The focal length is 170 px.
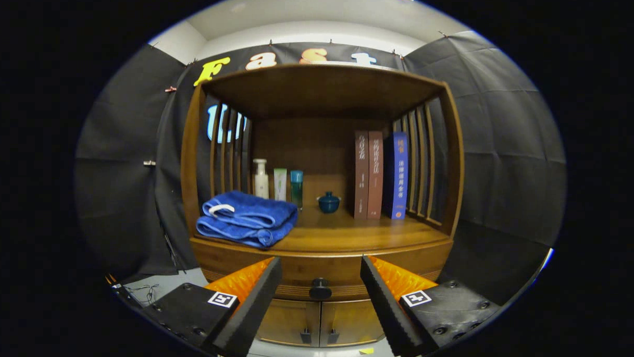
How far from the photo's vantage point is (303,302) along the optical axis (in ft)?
0.782

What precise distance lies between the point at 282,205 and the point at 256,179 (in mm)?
184

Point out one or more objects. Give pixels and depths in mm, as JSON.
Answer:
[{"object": "wooden cabinet", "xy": [320, 150], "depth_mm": 590}, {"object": "countertop", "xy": [359, 235], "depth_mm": 319}, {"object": "folded blue towel", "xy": [247, 218], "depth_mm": 288}, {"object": "dark round knob", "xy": [320, 289], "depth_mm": 213}, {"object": "small dark lidded pot", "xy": [328, 201], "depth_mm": 478}]

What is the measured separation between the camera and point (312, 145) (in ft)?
1.937

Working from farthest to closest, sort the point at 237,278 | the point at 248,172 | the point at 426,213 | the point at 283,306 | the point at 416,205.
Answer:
1. the point at 248,172
2. the point at 416,205
3. the point at 426,213
4. the point at 283,306
5. the point at 237,278

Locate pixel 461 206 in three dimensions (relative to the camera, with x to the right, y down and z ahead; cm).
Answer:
(72.1, 14.7, 61.1)

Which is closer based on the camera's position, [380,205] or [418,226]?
[418,226]

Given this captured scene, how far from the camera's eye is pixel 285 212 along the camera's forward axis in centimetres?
33.5

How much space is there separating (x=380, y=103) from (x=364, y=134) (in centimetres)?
12.6

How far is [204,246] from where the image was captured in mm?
245

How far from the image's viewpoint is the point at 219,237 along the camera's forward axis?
0.877 ft

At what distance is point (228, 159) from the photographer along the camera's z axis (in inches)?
17.65

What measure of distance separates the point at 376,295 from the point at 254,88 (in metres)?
0.451

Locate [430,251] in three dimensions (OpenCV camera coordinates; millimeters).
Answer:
(208, 152, 235)

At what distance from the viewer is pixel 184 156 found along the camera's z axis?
0.818 feet

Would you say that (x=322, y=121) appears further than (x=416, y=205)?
Yes

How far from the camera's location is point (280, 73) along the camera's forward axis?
0.892 feet
